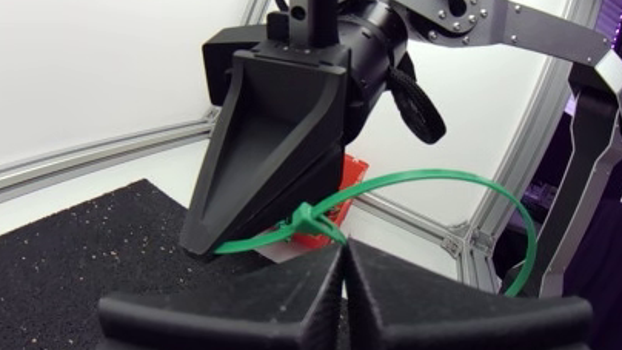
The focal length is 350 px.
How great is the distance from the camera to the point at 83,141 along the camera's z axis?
0.539 m

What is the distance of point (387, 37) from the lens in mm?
195

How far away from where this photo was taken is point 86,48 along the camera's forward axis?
459mm

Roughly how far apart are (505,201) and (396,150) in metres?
0.285

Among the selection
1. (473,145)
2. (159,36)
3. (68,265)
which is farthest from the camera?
(473,145)

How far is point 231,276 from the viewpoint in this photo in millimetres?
444

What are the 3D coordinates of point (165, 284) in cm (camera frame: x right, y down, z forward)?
(-17.8, 13.4, 38.6)

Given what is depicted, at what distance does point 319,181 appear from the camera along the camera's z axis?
0.519ft

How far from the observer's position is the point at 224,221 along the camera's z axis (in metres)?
0.109

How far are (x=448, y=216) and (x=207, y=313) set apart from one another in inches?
32.65

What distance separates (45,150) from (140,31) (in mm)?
273

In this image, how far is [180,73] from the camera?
28.16 inches

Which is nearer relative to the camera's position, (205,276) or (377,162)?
(205,276)

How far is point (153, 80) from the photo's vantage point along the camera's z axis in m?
0.646

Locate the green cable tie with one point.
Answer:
(434, 176)

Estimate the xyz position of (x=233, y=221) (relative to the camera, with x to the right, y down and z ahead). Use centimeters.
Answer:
(-2.5, 1.5, 11.0)

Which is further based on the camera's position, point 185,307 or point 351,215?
point 351,215

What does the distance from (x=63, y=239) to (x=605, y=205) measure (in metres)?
1.204
